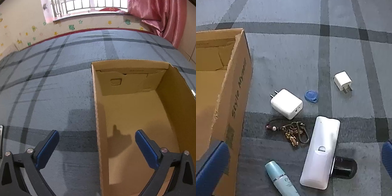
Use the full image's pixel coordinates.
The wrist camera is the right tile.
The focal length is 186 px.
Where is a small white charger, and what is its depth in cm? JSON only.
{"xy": [343, 82], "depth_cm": 38.8}
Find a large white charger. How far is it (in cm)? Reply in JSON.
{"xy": [287, 103], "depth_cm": 35.2}
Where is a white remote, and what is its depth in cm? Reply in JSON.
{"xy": [319, 153], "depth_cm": 30.4}
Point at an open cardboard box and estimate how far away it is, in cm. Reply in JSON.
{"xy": [238, 96], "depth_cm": 31.3}
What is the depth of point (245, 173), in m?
0.287
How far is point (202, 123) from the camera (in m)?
0.336
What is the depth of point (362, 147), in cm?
32.2
